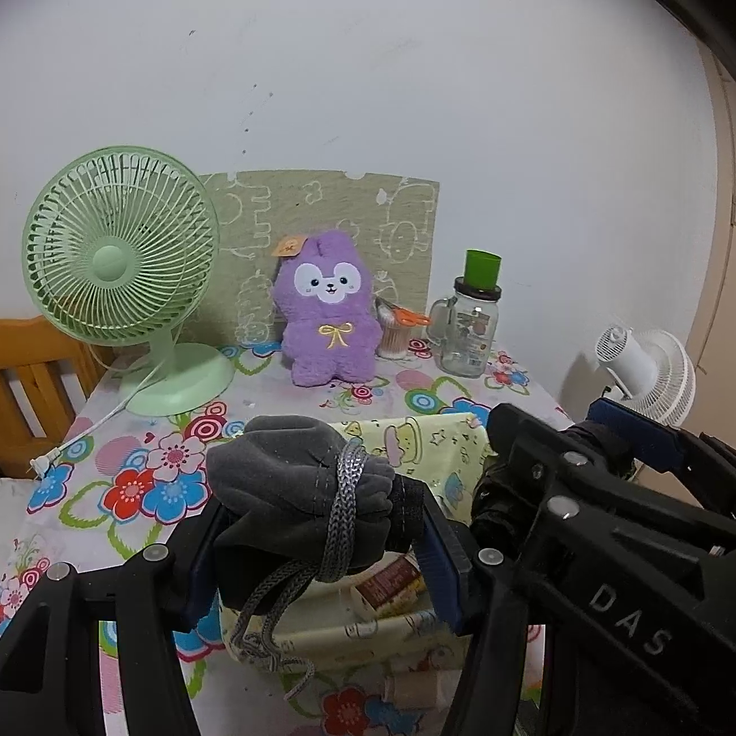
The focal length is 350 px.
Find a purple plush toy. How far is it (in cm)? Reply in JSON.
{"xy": [326, 317], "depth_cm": 44.7}
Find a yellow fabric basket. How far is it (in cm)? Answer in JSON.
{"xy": [429, 448], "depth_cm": 27.6}
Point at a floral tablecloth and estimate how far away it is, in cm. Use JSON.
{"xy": [135, 487], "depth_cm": 31.9}
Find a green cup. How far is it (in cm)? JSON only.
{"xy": [482, 271], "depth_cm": 42.3}
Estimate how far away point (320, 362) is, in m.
0.457
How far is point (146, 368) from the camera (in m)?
0.457
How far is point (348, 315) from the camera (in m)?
0.452
